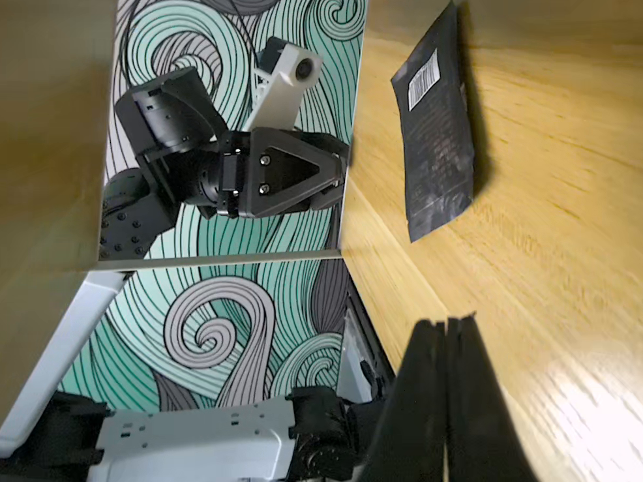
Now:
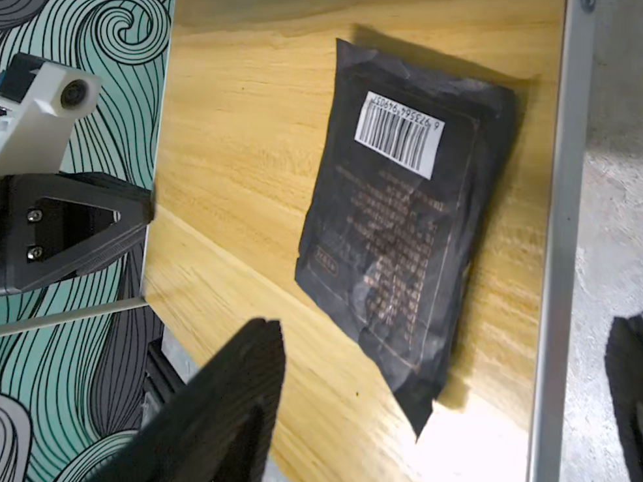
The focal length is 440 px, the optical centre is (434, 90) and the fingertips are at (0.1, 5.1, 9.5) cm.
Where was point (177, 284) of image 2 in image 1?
[359, 244]
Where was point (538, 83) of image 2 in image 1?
out of view
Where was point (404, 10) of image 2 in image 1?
[557, 65]
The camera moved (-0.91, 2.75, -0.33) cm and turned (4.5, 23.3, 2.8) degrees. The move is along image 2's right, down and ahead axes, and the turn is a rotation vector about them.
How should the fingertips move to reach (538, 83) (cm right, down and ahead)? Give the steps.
Match in image 1: out of view, so can't triangulate
Depth by eye ≈ 11.1 cm
Right of the camera = (x − centre x) × depth ÷ focal length = (538 − 434) × 11.1 ÷ 440 = 2.6 cm
Down from the camera = (y − centre y) × depth ÷ focal length = (83 − 90) × 11.1 ÷ 440 = -0.2 cm
From the fingertips = (right, down, depth) − fingertips = (2.6, -0.2, 11.1) − (0.1, 5.1, 9.5) = (2.5, -5.3, 1.6) cm
Between the fingers? no
